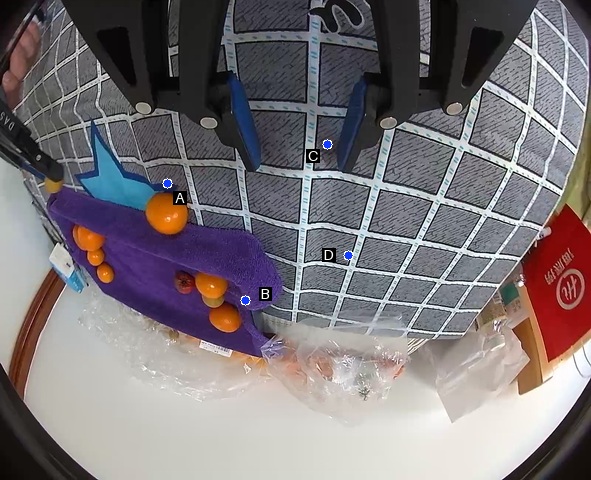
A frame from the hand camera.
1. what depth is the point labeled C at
11.6 cm
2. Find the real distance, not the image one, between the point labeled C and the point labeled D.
8.8 cm
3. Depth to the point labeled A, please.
15.4 cm
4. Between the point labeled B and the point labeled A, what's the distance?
11.0 cm
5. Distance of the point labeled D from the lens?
16.9 cm
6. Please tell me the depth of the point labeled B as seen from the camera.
16.3 cm
